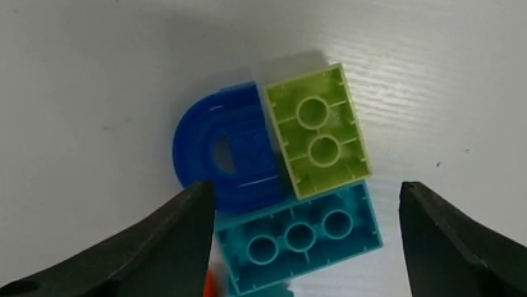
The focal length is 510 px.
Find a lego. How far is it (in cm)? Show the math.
Position in the image: (275, 245)
Opposite edges: (225, 258), (375, 218)
Span in the image = √((375 - 225)² + (258 - 218)²) = 155 px
Physical span ≈ 6.3 cm
Depth = focal length × physical span / span in the image = 510 × 6.3 / 155 = 20.7 cm
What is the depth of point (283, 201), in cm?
19.9
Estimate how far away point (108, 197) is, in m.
0.211
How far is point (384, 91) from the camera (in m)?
0.218
